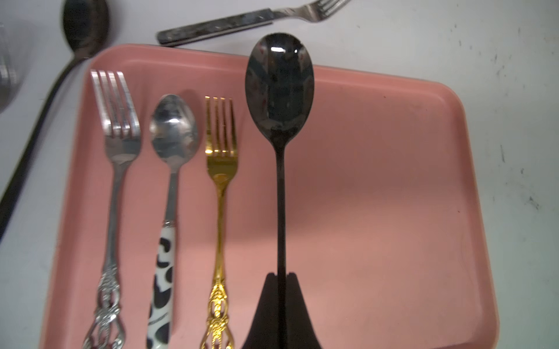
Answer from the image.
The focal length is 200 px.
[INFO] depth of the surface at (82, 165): 155mm
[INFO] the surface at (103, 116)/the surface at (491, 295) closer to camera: the surface at (103, 116)
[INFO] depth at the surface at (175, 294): 156mm
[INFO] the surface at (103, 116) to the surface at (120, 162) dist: 37mm
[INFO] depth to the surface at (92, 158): 160mm
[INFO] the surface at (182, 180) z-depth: 171mm
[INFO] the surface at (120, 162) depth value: 162mm
